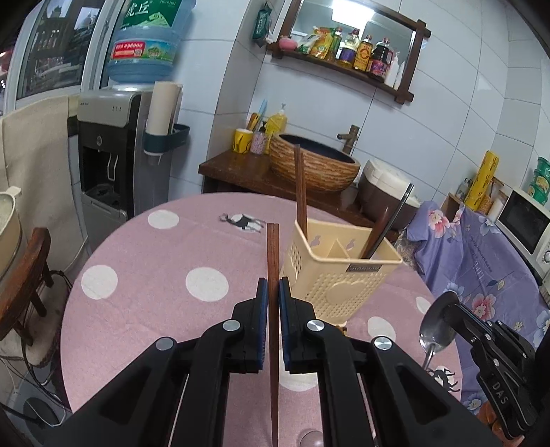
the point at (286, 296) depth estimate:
9.9cm.
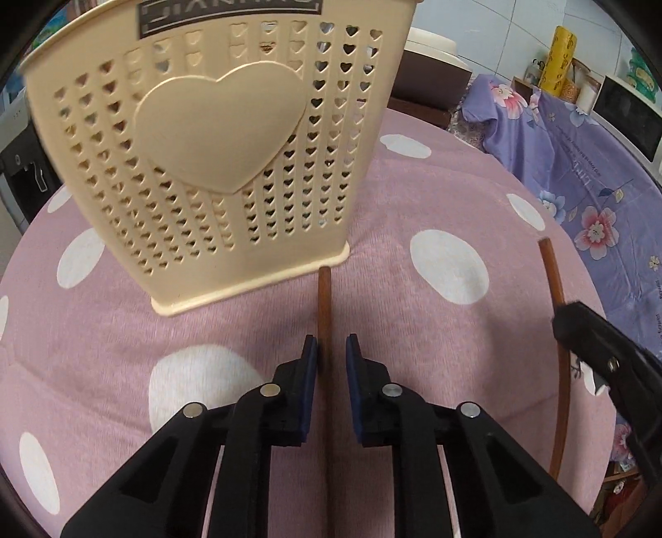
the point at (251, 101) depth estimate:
6.2cm.
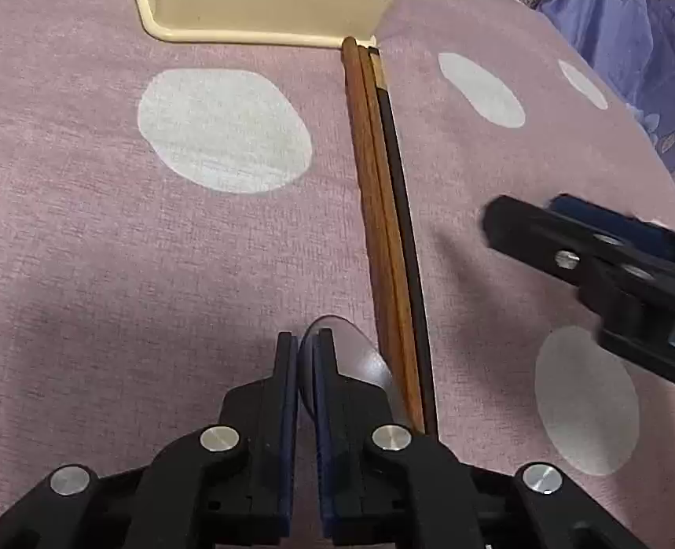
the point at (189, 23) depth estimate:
19.1cm.
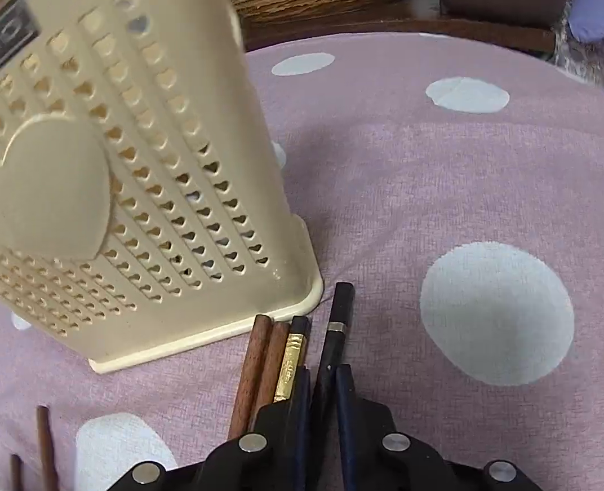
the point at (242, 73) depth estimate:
7.6cm.
